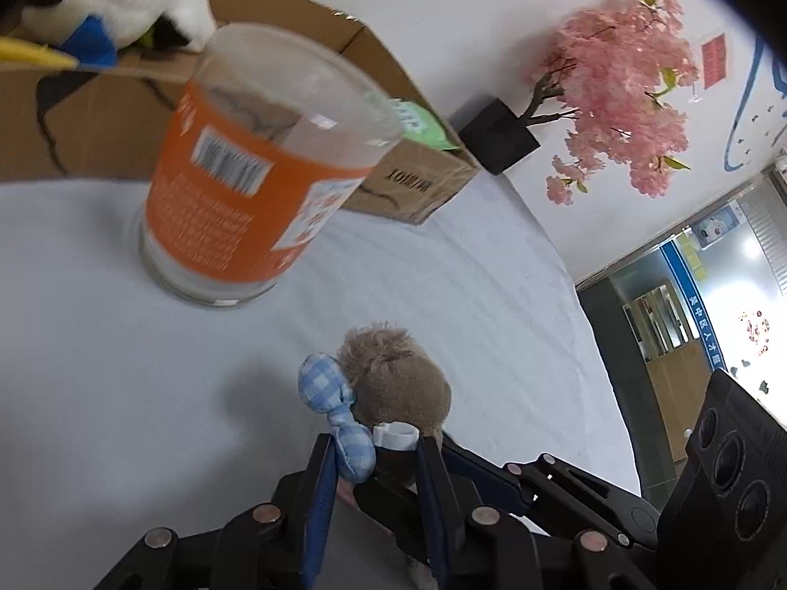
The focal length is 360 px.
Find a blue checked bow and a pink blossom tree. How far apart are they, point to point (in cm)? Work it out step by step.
Blue checked bow: pixel (326, 390), depth ≈ 12.0 cm
Pink blossom tree: pixel (630, 130), depth ≈ 36.9 cm
Offset in the image plane ≈ 52.9 cm
Depth offset = 36.9 - 12.0 = 24.9 cm
Distance = √(offset in the image plane² + depth offset²) = √(52.9² + 24.9²) = 58.5 cm
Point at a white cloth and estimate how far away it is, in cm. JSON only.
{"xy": [77, 409], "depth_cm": 10.3}
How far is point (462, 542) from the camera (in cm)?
7.2
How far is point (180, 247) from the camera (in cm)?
12.4
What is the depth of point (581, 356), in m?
0.466
